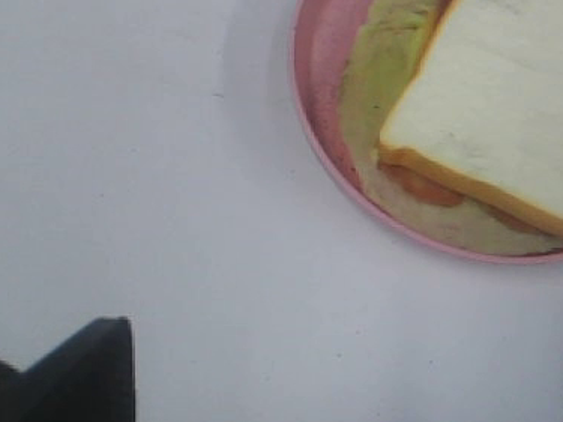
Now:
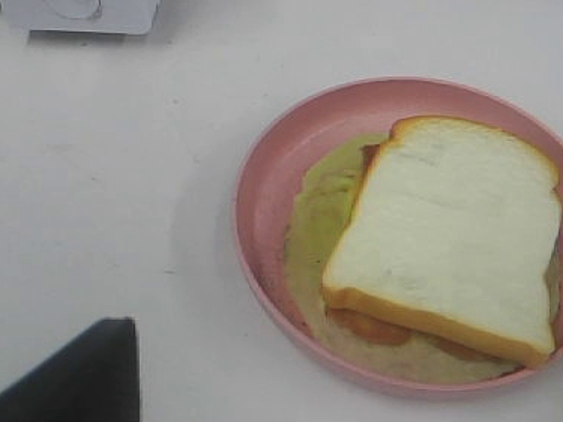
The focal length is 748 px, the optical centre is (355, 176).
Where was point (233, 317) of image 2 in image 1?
[282, 151]
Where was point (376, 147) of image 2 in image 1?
out of view
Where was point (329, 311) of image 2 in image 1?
[382, 165]
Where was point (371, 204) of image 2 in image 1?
[442, 55]
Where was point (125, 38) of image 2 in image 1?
out of view
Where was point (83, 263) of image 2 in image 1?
[131, 73]
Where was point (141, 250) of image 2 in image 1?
[192, 65]
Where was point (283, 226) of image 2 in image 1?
[342, 58]
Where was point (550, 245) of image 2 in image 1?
out of view
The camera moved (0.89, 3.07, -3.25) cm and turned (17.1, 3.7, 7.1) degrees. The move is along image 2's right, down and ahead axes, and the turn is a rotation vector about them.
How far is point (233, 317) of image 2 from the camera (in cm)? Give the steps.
Match in image 1: (282, 151)
Lens distortion: small
Corrected for the turn = (282, 151) rotated by (-17.1, -3.7, -7.1) degrees = (241, 392)
Parallax in y = 392 - 317 = 75 px
Pixels from centre = 392 - 176 = 216 px
Depth = (focal length · move down - pixels from centre · move ahead) / parallax = (748 · 3.07 - 216 · (-3.25)) / 75 = (2296.36 - (-702)) / 75 = 2998.36 / 75 = 40.0 cm
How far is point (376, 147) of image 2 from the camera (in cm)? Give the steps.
Match in image 1: out of view, so can't triangulate
Depth ≈ 42.5 cm
